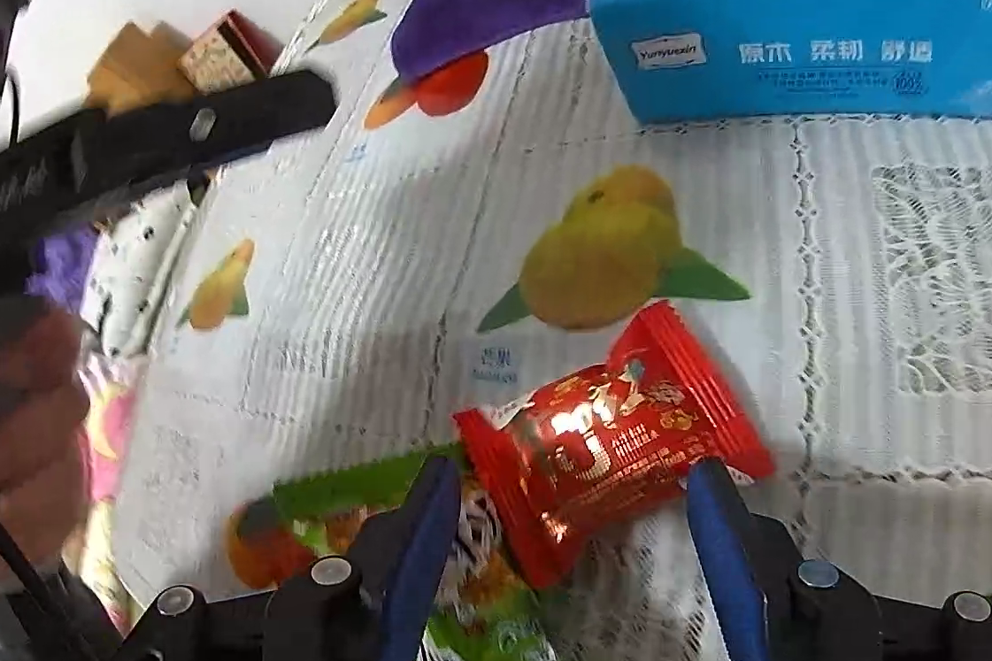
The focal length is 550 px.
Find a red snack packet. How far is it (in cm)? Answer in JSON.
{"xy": [603, 442], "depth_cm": 12.7}
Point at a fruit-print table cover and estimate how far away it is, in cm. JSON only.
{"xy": [991, 342], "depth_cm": 11.5}
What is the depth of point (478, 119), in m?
0.238
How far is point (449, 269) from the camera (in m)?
0.204
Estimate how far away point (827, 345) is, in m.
0.137
